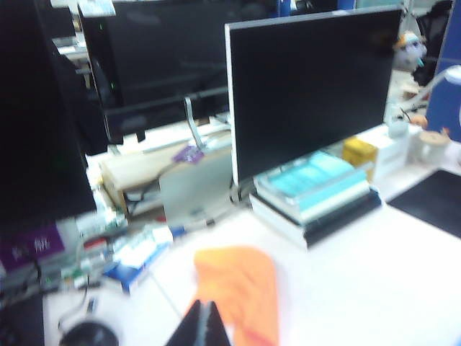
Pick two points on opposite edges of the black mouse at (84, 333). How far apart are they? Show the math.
Physical size ≈ 8.8 cm
Endpoints: (66, 333), (114, 333)
Apparent size = 114 - 66 = 48 px
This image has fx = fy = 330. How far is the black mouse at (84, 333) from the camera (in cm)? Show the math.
Distance from the camera = focal length × physical size / apparent size = 330 × 8.8 / 48 = 60.5 cm
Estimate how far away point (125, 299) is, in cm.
67.8
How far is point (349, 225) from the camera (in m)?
0.854
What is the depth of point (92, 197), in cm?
50.5
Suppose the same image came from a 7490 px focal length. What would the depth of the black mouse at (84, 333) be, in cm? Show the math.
Distance from the camera = focal length × physical size / apparent size = 7490 × 8.8 / 48 = 1373.2 cm
